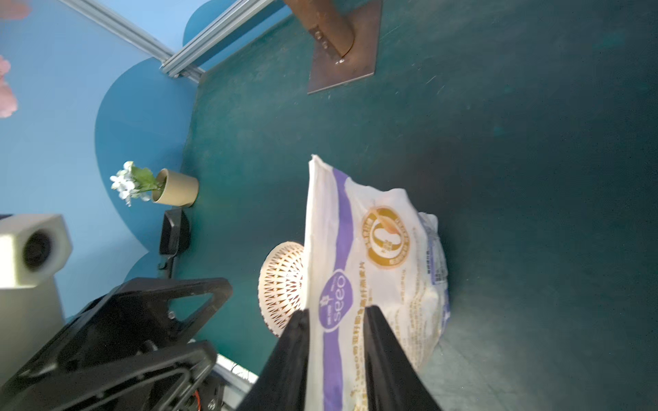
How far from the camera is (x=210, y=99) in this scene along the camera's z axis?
0.697 metres

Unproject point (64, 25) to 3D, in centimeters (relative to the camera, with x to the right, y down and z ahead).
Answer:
(-63.7, -37.8, 55.1)

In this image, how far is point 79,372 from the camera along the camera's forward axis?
0.117 m

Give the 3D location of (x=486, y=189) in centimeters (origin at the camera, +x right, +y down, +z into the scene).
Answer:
(17.6, -0.6, 25.8)

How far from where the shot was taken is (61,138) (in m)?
0.550

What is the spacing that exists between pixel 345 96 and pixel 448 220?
0.255 m

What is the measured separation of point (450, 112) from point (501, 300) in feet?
0.690

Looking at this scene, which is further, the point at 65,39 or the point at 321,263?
the point at 65,39

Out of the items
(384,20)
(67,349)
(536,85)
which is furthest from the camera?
(384,20)

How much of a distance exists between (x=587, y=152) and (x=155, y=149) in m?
0.906

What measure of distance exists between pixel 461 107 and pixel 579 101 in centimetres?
10.5

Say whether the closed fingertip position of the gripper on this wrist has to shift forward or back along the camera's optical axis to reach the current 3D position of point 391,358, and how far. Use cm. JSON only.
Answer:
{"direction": "back", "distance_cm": 2.8}

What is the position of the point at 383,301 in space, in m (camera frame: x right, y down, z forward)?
(0.030, 0.055, 0.127)

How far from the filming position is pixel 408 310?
14.7 centimetres

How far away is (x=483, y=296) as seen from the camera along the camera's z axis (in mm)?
239

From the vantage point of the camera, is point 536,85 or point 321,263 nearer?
point 321,263

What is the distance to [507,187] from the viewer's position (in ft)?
0.815

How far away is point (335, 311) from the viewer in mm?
99

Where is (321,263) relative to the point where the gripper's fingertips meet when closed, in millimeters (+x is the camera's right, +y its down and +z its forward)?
(-4, -24, 3)

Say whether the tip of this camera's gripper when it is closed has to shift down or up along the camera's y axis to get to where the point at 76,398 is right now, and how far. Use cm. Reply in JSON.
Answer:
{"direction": "down", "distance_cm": 4.0}

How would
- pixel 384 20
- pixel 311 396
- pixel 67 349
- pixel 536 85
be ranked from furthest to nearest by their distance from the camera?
pixel 384 20 > pixel 536 85 > pixel 67 349 > pixel 311 396

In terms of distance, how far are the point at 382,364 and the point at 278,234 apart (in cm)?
36.8

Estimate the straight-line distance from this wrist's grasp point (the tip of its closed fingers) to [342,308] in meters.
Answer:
0.010

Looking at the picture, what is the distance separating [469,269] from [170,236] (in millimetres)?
657

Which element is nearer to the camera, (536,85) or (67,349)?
(67,349)

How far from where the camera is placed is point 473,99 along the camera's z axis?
286mm

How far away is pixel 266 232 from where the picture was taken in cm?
43.5
